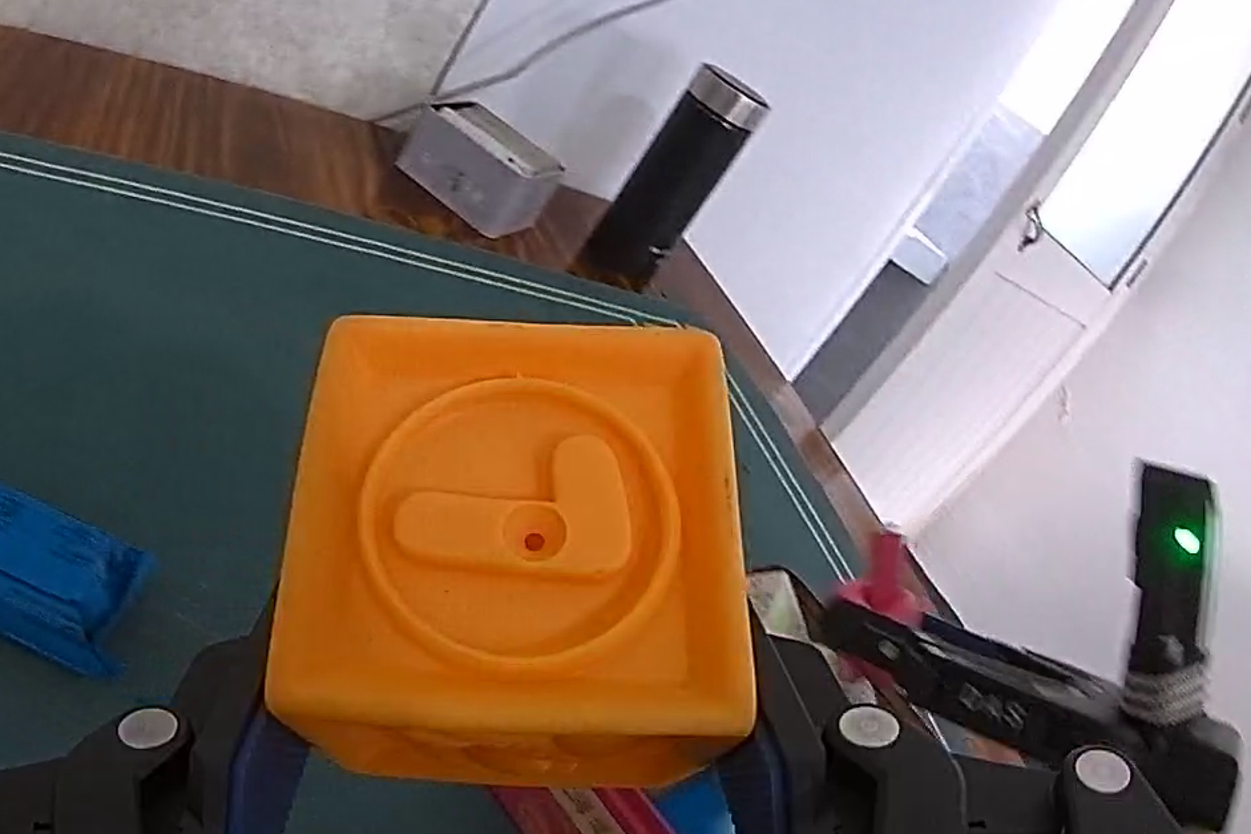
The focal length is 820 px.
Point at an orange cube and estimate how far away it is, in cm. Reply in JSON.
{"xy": [515, 593], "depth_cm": 8.7}
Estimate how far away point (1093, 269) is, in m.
1.213
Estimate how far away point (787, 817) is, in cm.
6.9
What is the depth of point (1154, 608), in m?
0.183
